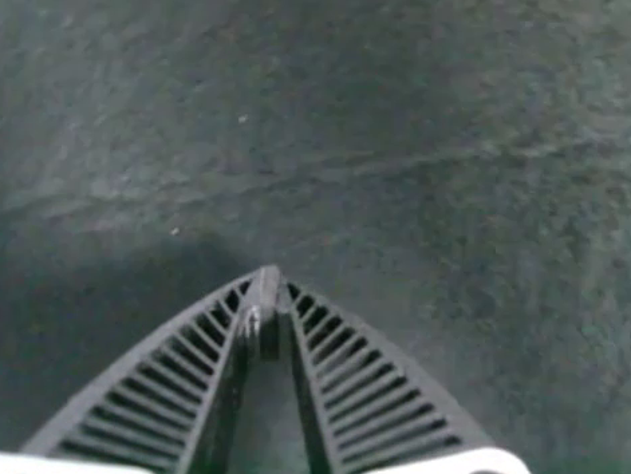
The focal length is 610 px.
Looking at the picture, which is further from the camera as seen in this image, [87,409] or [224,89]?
[224,89]

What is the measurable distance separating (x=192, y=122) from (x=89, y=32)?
3.9 centimetres

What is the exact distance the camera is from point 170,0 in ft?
0.55

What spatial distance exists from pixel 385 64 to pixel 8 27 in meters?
0.10

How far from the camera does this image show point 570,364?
0.481 feet

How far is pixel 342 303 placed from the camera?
15.0 cm

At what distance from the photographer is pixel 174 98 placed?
161 millimetres

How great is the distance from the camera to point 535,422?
0.14 meters

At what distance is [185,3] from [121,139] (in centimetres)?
4.2

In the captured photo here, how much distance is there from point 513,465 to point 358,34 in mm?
119

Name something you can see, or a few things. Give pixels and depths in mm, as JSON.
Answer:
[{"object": "black cloth", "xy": [432, 94], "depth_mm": 159}]

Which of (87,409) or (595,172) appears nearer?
(87,409)

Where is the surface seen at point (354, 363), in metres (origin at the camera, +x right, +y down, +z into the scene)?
(0.006, 0.021, 0.100)

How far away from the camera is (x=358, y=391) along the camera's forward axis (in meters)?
0.10

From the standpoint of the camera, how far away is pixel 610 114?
0.515 feet

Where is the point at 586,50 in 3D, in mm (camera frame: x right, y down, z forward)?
(72, -50, 160)

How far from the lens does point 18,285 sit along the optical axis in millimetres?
154
